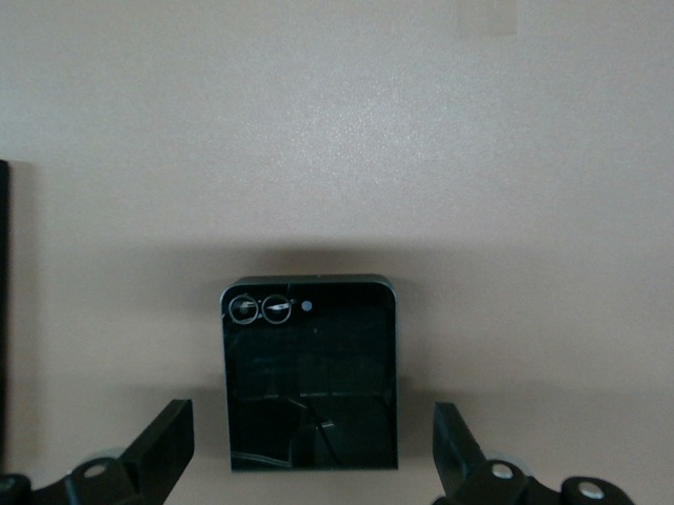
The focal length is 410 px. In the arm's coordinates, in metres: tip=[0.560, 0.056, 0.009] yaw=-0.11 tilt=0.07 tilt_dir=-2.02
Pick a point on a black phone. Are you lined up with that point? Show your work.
Black phone: at (312, 383)
Going straight down, the gripper lands at: (314, 411)
Gap right in the image ≈ 0.000 m
Gap up in the image ≈ 0.015 m
Image right, in the arm's axes = (cos(yaw), sin(yaw)) = (cos(-0.11), sin(-0.11)) = (0.994, -0.110)
Image up, in the arm's axes = (-sin(yaw), cos(yaw)) = (0.110, 0.994)
Move = gap right · image right + gap up · image up = 0.000 · (0.994, -0.110) + 0.015 · (0.110, 0.994) = (0.002, 0.015) m
Goal = tip + move = (0.560, 0.056) + (0.002, 0.015) = (0.562, 0.071) m
Distance to move = √(0.002² + 0.015²) = 0.015 m
Lined up (within 0.02 m)? 0.015 < 0.02, so yes
